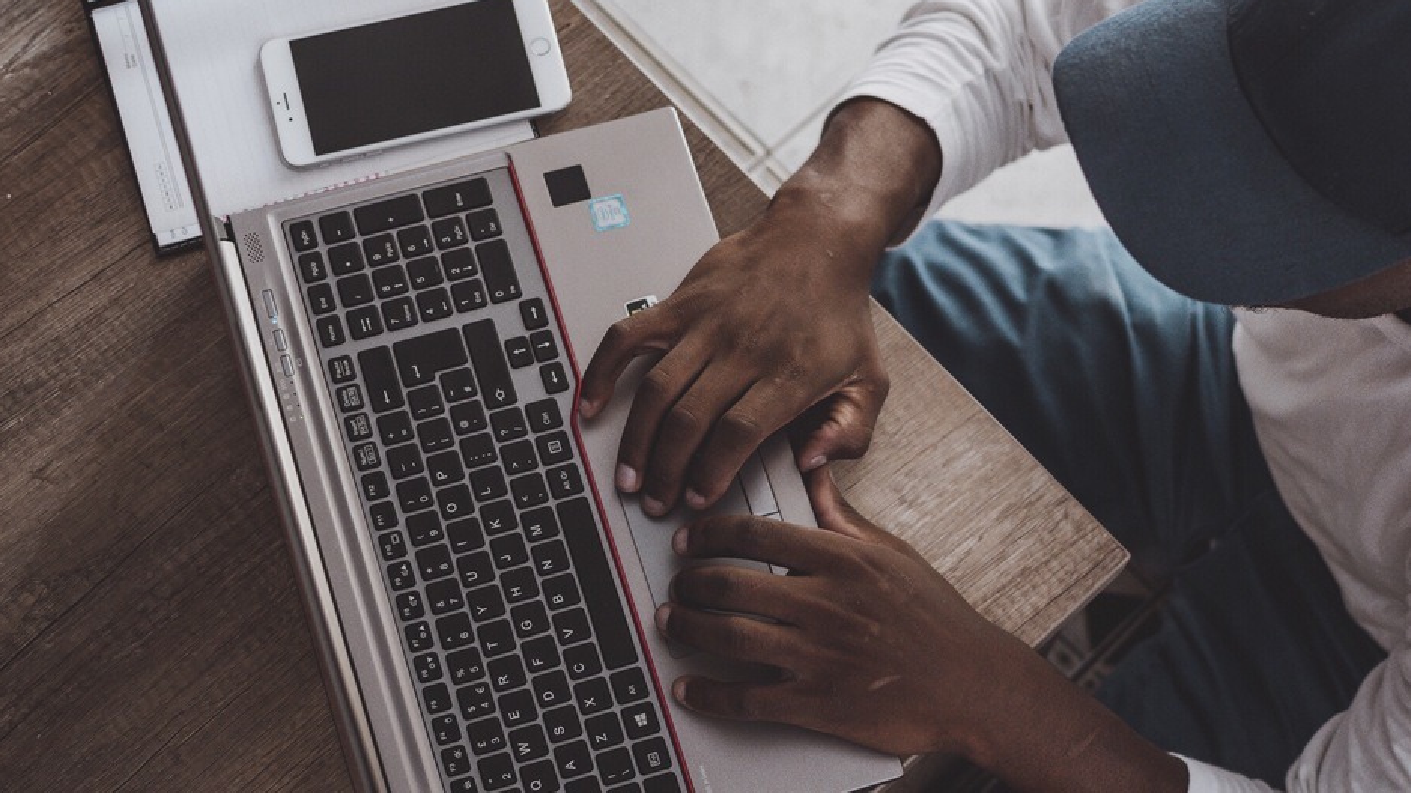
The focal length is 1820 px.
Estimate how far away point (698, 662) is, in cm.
91.3
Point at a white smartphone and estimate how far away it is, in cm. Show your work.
Location: (412, 74)
Endpoints: (271, 107), (557, 45)
Span in the image = √((557 - 271)² + (107 - 45)²) = 293 px
True span ≈ 16.1 cm
Distance from the camera = focal length × true span / span in the image = 1820 × 16.1 / 293 = 100.0 cm
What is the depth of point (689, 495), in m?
0.931
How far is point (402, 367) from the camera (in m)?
0.934
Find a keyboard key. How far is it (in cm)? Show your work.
Location: (599, 584)
Endpoints: (572, 498), (623, 665)
Span in the image = √((623 - 572)² + (665 - 498)²) = 175 px
True span ≈ 8.8 cm
Distance from the camera = focal length × true span / span in the image = 1820 × 8.8 / 175 = 91.5 cm
